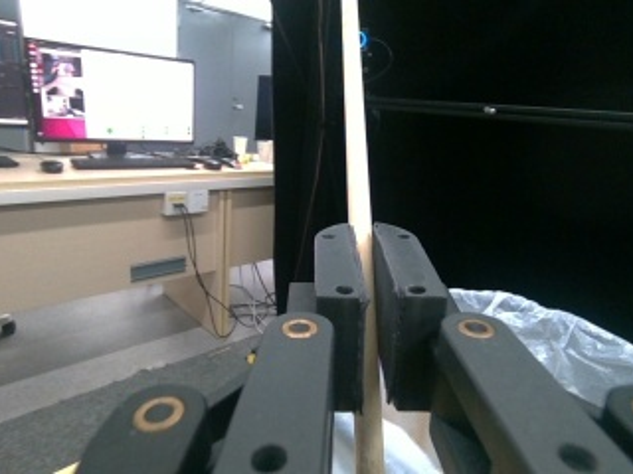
The distance between the lens and pixel (145, 324) is 1.9 m.
Along the depth axis, pixel (91, 186) lies beyond pixel (299, 372) by 1.3 m.
Seen from the camera, pixel (165, 291) lies at a depth of 2.2 m.
The scene depth at pixel (497, 42) is 1.2 m.
